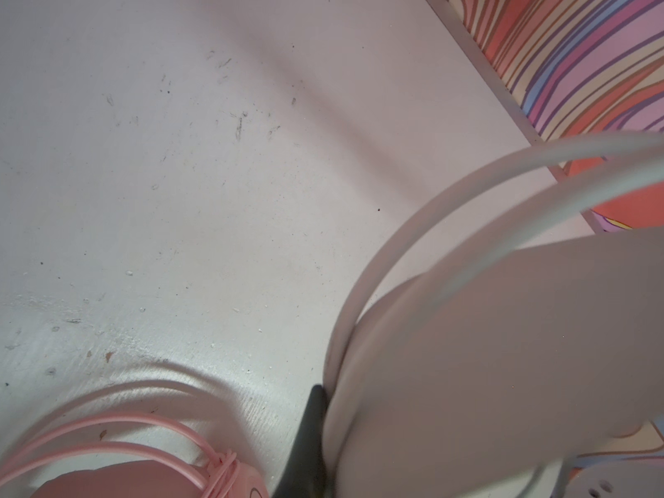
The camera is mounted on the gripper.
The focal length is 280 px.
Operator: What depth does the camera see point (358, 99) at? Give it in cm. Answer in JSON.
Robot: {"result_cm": 26.7}
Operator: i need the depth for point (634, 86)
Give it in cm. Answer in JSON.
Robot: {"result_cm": 29.7}
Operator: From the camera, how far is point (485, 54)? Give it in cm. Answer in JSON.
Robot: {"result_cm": 34.3}
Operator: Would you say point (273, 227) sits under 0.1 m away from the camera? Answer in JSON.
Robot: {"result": false}
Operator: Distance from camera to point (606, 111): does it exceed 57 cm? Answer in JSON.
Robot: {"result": false}
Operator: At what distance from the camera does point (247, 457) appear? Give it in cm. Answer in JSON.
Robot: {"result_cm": 28.2}
